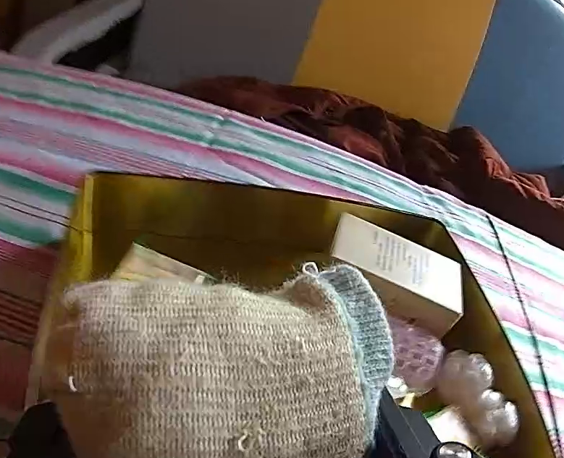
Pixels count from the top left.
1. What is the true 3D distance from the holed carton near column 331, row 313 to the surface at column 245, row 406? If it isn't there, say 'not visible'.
not visible
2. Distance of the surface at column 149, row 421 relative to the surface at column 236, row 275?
22.7 centimetres
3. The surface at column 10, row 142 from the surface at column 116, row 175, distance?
15.3 centimetres
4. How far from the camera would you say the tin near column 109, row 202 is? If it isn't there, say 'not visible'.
27.5 centimetres
